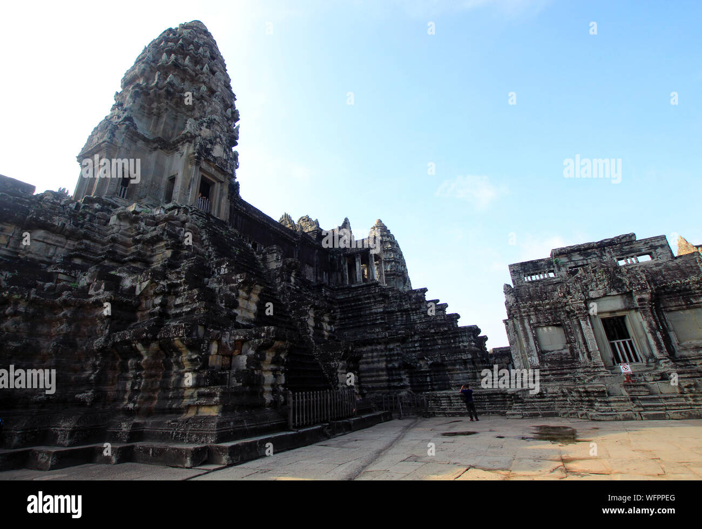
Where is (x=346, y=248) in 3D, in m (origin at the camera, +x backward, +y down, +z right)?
(-26.64, -1.29, -0.33)

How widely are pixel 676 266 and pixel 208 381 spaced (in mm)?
19100

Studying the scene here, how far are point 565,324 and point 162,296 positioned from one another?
16050 millimetres

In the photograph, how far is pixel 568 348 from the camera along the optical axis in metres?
14.7

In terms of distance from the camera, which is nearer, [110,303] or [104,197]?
[110,303]

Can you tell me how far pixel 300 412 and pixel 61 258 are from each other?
24.5 feet

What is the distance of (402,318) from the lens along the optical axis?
2198 centimetres

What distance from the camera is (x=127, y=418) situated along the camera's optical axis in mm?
6586

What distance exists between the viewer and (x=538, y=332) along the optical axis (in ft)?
51.0

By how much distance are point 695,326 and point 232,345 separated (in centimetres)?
1747

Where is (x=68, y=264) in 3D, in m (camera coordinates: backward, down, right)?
(-8.48, -0.01, -7.30)

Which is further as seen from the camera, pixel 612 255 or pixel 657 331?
pixel 612 255

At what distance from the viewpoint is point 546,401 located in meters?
12.0

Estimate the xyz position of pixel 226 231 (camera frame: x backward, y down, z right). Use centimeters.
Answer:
(-1296, -129, -491)

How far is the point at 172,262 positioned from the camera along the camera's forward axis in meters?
9.06

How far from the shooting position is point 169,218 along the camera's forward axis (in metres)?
10.3

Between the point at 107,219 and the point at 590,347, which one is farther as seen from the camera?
the point at 590,347

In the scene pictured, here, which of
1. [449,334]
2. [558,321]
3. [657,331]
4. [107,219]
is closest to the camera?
[107,219]

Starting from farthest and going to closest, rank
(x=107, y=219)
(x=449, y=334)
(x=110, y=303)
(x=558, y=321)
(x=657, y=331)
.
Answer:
(x=449, y=334) > (x=558, y=321) > (x=657, y=331) > (x=107, y=219) > (x=110, y=303)

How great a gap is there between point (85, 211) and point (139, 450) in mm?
7822

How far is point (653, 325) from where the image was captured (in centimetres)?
1295

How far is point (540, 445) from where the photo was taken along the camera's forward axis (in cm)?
588

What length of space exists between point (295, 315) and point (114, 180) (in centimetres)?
905
